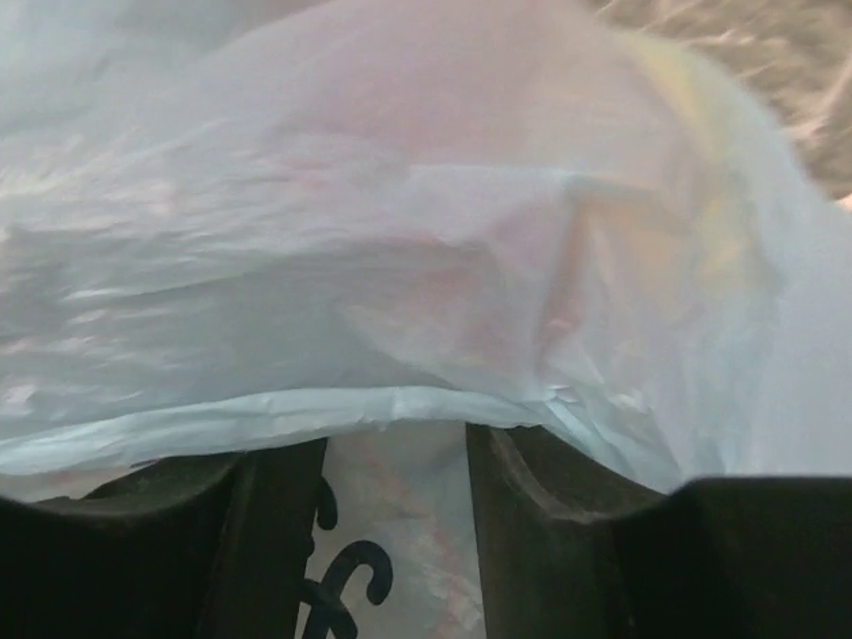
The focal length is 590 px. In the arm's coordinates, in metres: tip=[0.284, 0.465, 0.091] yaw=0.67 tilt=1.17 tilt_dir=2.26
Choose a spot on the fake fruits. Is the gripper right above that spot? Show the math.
Fake fruits: at (457, 109)
Going straight down, the gripper lands at: (398, 394)
Offset right in the image ≈ 0.019 m
Offset up in the image ≈ 0.104 m
Image right, in the arm's axes = (cos(yaw), sin(yaw)) = (cos(0.67), sin(0.67)) = (0.784, 0.621)
Image up, in the arm's axes = (-sin(yaw), cos(yaw)) = (-0.621, 0.784)
Move = offset right · image right + offset up · image up = 0.019 · (0.784, 0.621) + 0.104 · (-0.621, 0.784) = (-0.050, 0.093) m
Goal = tip + move = (0.284, 0.465) + (-0.050, 0.093) = (0.234, 0.558) m
Distance to move = √((-0.050)² + 0.093²) = 0.106 m
Lined up (within 0.02 m)? 0.106 ≥ 0.02, so no
